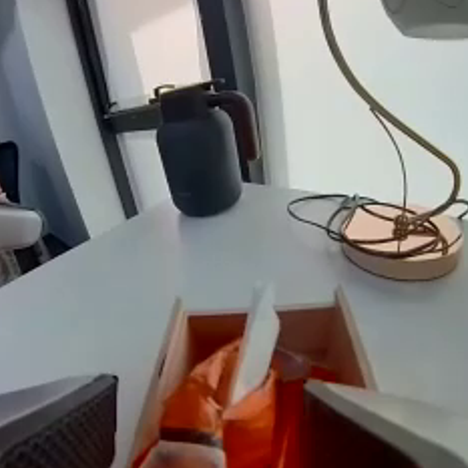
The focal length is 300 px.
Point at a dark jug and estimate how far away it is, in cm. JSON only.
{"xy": [209, 141], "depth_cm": 47.0}
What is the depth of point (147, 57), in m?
1.17
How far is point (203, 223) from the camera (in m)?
0.51
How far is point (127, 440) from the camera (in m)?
0.20
